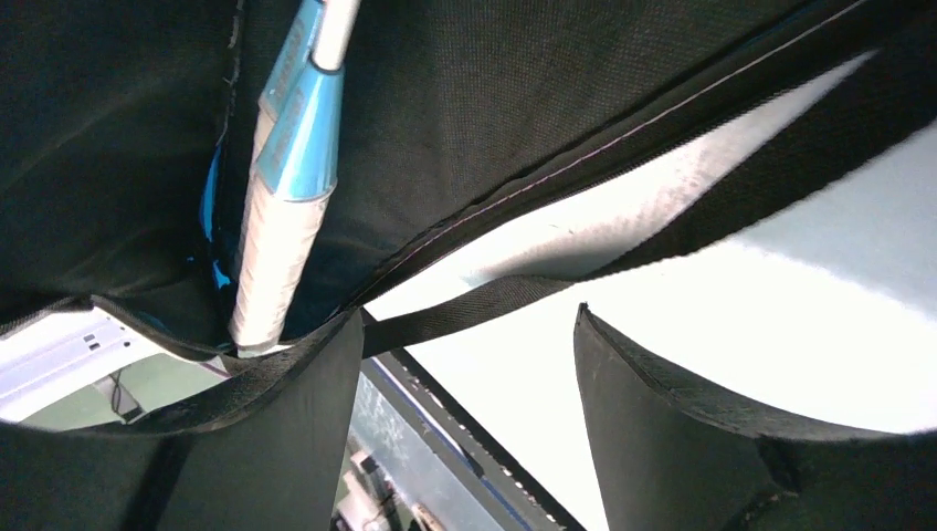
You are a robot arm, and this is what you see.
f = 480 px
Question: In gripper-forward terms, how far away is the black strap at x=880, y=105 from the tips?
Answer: About 0.7 cm, forward only.

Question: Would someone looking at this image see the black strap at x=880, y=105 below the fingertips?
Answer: No.

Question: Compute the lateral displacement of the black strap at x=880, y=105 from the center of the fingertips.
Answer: 8.7 cm right, more or less.

